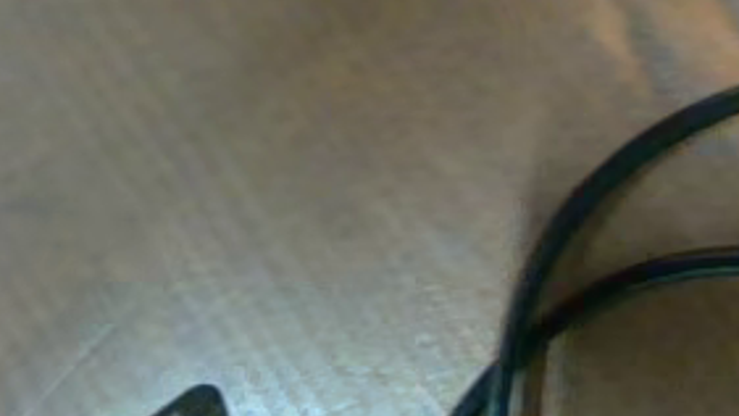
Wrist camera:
Question: What depth does the camera see the surface at 401,104 at, in inches?
Answer: 6.5

Question: How much distance separates the camera from the surface at 69,377, in inches?
Answer: 7.0

Question: Camera-to-surface at 238,204 range, in inches?
Answer: 6.7

Question: Is the surface at 201,327 less than 8in from the camera?
Answer: Yep.

Question: Please estimate how far the surface at 714,227 lies from the surface at 201,327. Report lengths in inches.
Answer: 3.9

Question: What is the depth value of the surface at 119,217, in inches?
Answer: 7.0

Question: Checking: how far is the surface at 714,227 from my camera right now, in inches?
Answer: 5.8

Question: Tell me how far into the scene the surface at 64,248 sits, measured from the camera. Report lengths in inches.
Answer: 7.1

